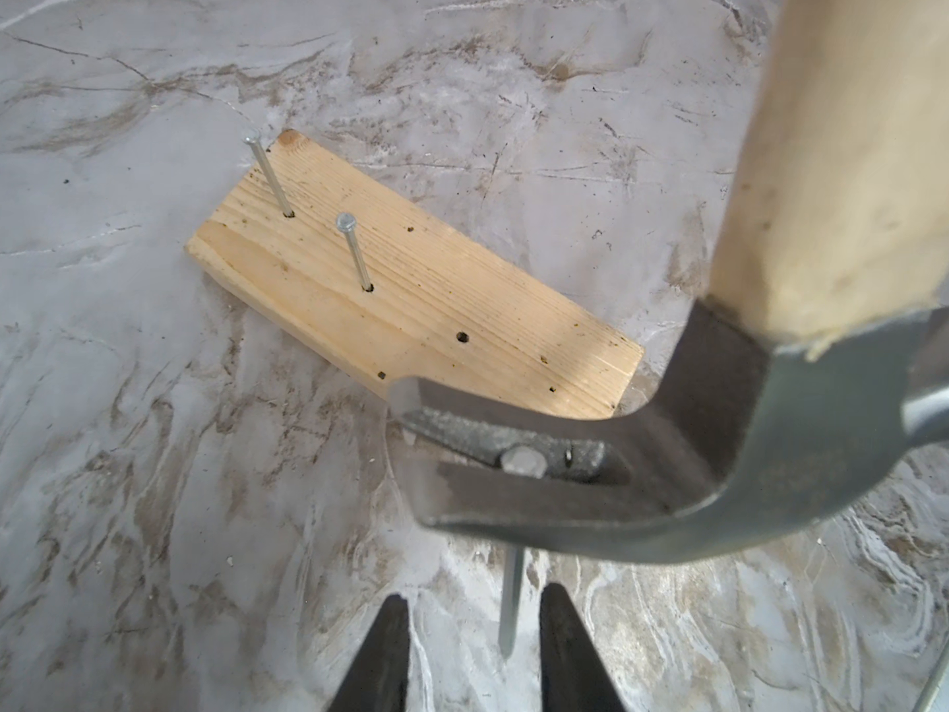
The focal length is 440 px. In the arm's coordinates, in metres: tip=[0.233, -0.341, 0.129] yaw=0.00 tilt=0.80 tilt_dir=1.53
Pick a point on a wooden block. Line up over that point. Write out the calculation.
Wooden block: pixel (459, 321)
Where the gripper would land: (449, 569)
Gap right in the image: about 0.003 m
Gap up in the image: about 0.096 m
Image right, in the arm's axes = (cos(yaw), sin(yaw)) = (cos(0.00), sin(0.00)) = (1.000, 0.000)
Image up, in the arm's axes = (-sin(yaw), cos(yaw)) = (0.000, 1.000)
Move = gap right * image right + gap up * image up = 0.003 * (1.000, 0.000) + 0.096 * (0.000, 1.000) = (0.003, 0.096) m
New position = tip + move = (0.233, -0.341) + (0.003, 0.096) = (0.236, -0.245) m
Length of the move = sqrt(0.003^2 + 0.096^2) = 0.096 m
Lined up before moving (within 0.02 m)? 0.096 >= 0.02, so no
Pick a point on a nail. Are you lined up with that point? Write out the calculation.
Nail: pixel (252, 140)
Where the gripper would land: (449, 569)
Gap right in the image: about -0.094 m
Gap up in the image: about 0.177 m
Image right, in the arm's axes = (cos(yaw), sin(yaw)) = (cos(0.00), sin(0.00)) = (1.000, 0.000)
Image up, in the arm's axes = (-sin(yaw), cos(yaw)) = (0.000, 1.000)
Move = gap right * image right + gap up * image up = -0.094 * (1.000, 0.000) + 0.177 * (0.000, 1.000) = (-0.094, 0.177) m
New position = tip + move = (0.233, -0.341) + (-0.094, 0.177) = (0.139, -0.164) m
Length of the move = sqrt((-0.094)^2 + 0.177^2) = 0.200 m
Lined up (within 0.02 m)? 0.200 >= 0.02, so no
